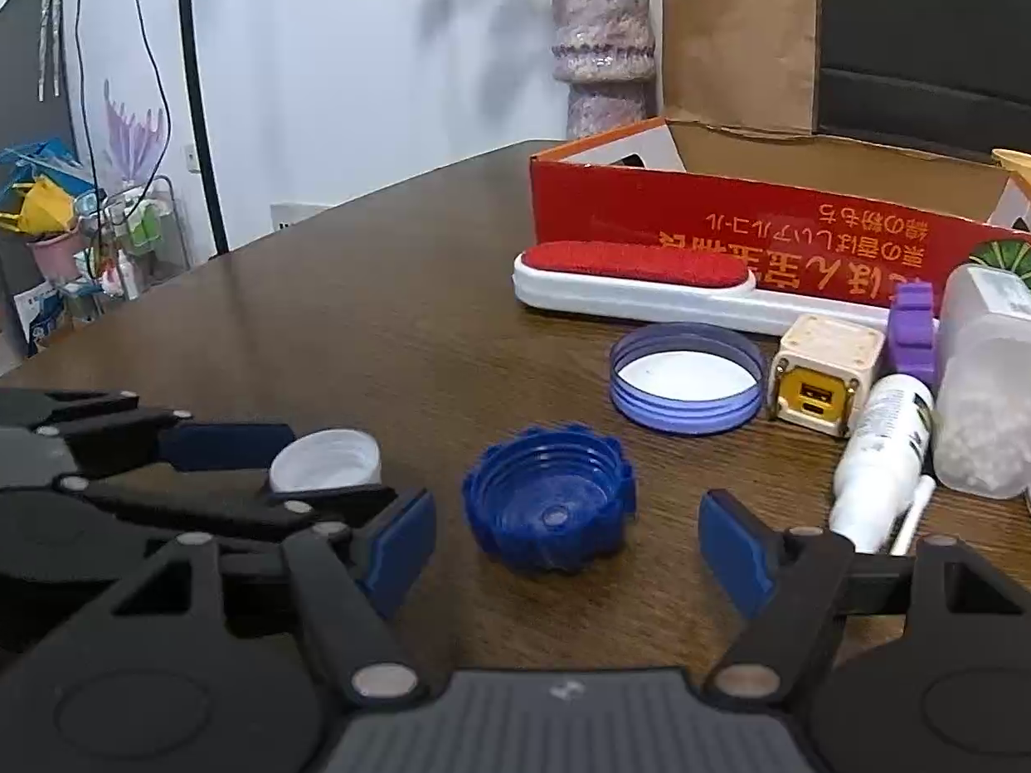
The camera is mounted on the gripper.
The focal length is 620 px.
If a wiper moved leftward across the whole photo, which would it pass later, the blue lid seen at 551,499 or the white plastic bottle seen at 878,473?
The blue lid
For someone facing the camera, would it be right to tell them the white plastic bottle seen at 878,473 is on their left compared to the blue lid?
Yes
